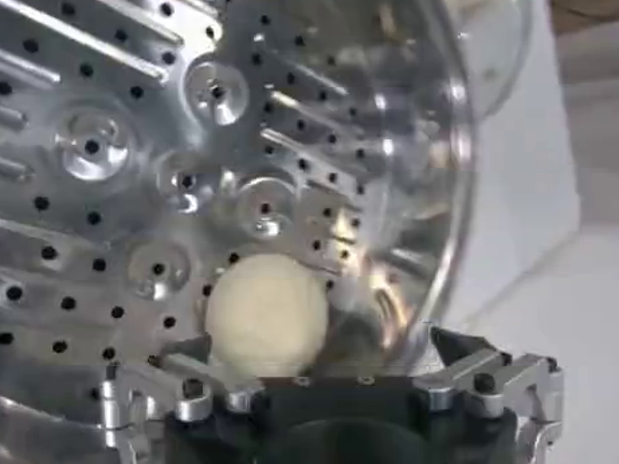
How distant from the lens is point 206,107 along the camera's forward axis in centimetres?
24.9

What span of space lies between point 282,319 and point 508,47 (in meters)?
0.510

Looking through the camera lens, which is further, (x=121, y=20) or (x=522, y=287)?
(x=522, y=287)

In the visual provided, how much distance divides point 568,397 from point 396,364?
0.318 m

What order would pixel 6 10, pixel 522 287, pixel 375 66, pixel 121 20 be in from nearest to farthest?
pixel 6 10 → pixel 121 20 → pixel 375 66 → pixel 522 287

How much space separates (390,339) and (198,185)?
0.467 feet

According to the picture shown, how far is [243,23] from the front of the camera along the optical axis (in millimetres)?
254

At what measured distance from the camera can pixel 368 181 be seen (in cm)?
30.5

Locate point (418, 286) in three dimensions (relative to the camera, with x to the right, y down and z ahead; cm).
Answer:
(6.6, 3.3, 27.1)

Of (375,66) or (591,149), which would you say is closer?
(375,66)

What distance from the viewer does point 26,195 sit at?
0.699 ft

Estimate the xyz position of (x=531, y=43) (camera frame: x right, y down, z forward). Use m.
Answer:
(0.297, -0.252, 0.596)

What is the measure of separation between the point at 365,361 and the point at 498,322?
0.397 metres

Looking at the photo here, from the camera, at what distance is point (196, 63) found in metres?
0.243

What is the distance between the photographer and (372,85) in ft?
0.981

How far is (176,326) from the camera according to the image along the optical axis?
0.845ft

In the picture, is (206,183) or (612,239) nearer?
(206,183)

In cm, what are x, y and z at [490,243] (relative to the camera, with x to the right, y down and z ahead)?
(24.2, 1.5, 59.5)

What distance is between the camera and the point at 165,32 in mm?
233

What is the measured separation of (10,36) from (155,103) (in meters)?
0.068

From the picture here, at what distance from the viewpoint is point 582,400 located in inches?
17.54

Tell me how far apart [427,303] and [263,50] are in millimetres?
177

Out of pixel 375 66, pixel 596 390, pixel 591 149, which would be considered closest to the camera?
pixel 375 66
